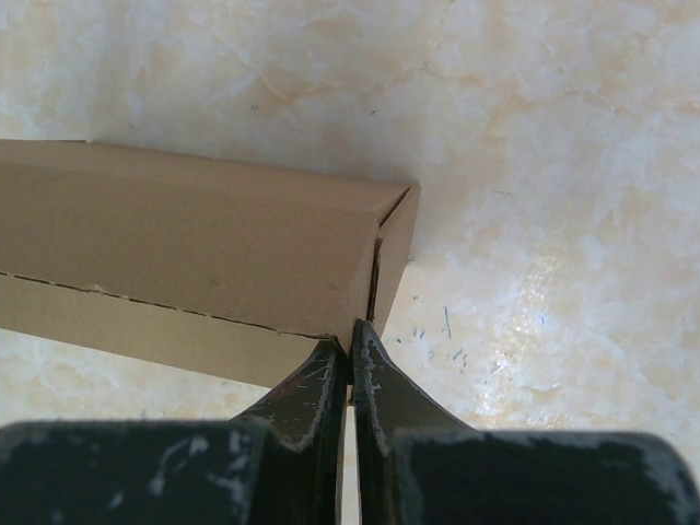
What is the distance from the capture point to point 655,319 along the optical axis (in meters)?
0.316

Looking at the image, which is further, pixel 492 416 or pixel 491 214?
pixel 492 416

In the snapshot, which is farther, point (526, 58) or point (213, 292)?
point (526, 58)

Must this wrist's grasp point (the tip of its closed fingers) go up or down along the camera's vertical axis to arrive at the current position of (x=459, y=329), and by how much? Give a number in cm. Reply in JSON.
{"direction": "down", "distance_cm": 2.8}

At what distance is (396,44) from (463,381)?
0.800ft

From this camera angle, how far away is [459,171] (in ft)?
1.065

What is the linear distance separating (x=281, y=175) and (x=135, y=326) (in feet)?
0.554

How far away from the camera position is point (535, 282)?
32.8 cm

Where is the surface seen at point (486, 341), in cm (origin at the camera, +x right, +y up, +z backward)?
(9.9, -5.8, -34.2)

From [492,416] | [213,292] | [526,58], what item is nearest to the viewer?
[213,292]

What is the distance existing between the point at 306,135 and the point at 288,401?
0.926 feet

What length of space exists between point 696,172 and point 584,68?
0.323ft

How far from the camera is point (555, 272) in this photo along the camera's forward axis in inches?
12.76

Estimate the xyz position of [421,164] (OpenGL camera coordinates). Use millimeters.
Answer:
(50, 68, -329)

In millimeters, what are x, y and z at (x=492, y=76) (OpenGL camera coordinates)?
(95, 123, -310)

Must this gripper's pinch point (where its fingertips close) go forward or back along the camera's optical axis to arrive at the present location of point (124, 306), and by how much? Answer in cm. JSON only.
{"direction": "forward", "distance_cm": 2.4}

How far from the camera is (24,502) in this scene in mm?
30

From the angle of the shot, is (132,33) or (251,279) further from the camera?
(132,33)

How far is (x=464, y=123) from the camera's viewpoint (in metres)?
0.318

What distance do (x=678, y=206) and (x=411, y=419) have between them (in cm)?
31.0

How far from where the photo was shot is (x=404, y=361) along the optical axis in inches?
14.04

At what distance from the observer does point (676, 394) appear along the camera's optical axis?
0.322 metres

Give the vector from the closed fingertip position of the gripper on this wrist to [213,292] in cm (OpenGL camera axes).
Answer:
(-4.9, 1.1, -1.9)

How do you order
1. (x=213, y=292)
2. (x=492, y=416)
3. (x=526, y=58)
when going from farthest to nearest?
(x=492, y=416) → (x=526, y=58) → (x=213, y=292)

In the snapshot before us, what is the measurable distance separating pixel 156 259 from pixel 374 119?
0.651 ft

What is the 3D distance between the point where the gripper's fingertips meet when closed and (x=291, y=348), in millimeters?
22

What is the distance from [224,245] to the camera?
0.190 meters
